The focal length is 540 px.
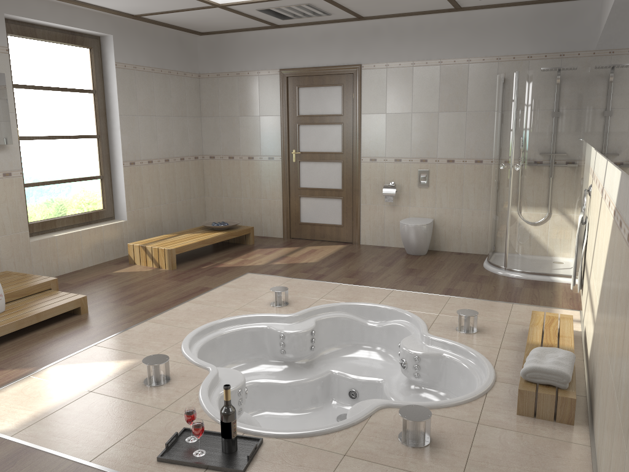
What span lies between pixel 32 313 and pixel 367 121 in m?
4.11

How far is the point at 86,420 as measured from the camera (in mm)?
2707

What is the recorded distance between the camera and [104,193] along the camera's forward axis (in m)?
6.10

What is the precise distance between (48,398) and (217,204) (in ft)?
15.6

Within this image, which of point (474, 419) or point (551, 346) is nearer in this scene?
point (474, 419)

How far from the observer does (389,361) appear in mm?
4233

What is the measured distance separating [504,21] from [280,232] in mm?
3587

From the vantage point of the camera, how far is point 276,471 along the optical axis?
7.52 feet

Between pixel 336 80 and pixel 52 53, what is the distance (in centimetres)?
306

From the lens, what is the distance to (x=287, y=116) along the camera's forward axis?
6.81 metres

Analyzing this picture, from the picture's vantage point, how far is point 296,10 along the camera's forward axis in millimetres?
5782

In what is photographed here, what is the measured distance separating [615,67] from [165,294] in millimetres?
3896

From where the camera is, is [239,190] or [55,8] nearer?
[55,8]

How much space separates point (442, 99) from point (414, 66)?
1.63 ft

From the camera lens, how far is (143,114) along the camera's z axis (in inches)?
249

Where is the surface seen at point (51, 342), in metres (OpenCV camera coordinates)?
(-1.79, 0.72, 3.72)

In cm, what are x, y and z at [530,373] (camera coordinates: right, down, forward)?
(109, 69, 274)

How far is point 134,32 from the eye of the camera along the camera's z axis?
6.12 m

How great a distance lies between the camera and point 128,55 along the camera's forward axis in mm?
6054

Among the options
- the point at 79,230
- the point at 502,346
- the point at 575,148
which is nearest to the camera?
the point at 502,346

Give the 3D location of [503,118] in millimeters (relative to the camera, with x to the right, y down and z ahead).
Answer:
(1781, -1105, 5119)

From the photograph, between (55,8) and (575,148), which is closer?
(575,148)

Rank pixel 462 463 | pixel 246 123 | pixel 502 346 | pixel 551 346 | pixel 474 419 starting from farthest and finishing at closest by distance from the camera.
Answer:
pixel 246 123, pixel 502 346, pixel 551 346, pixel 474 419, pixel 462 463
